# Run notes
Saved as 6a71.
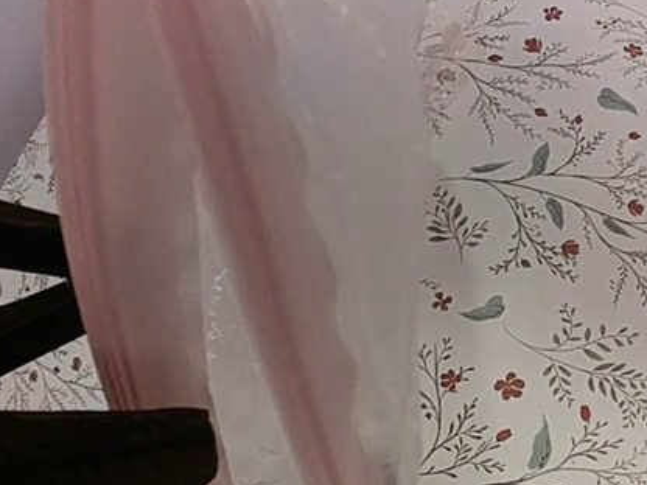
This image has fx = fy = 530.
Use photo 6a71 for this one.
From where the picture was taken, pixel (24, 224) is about 0.086 m away.
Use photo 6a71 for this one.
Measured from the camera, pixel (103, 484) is 0.067 m away.
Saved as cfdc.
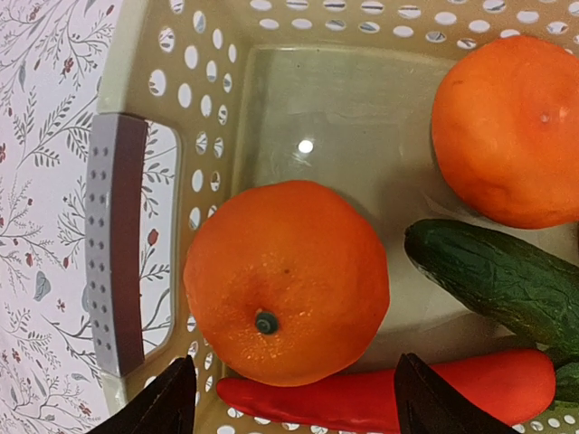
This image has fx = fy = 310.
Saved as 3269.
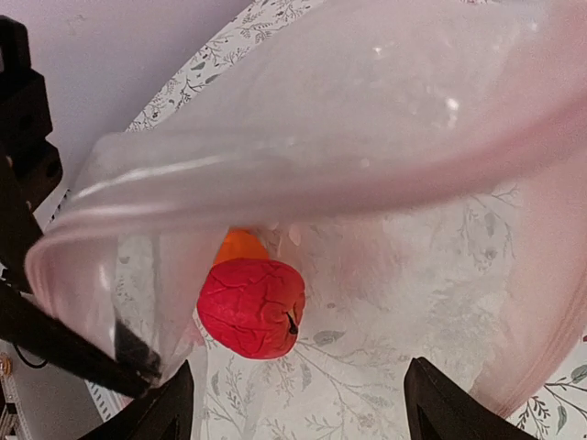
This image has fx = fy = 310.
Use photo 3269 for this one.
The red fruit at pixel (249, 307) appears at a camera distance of 0.164 m.
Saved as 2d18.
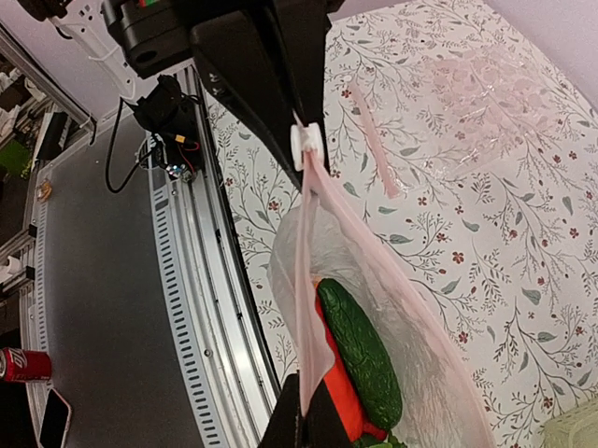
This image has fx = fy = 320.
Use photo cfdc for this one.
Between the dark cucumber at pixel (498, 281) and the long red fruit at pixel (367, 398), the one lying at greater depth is the long red fruit.
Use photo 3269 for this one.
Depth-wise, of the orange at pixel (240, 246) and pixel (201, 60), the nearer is the orange at pixel (240, 246).
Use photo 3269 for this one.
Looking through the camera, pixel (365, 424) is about 0.233 m away.
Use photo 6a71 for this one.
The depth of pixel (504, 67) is 0.370 m.
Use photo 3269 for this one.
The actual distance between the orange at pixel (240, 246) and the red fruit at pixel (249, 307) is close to 0.092 m.
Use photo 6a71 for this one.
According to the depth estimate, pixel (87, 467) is 0.065 m from the camera.
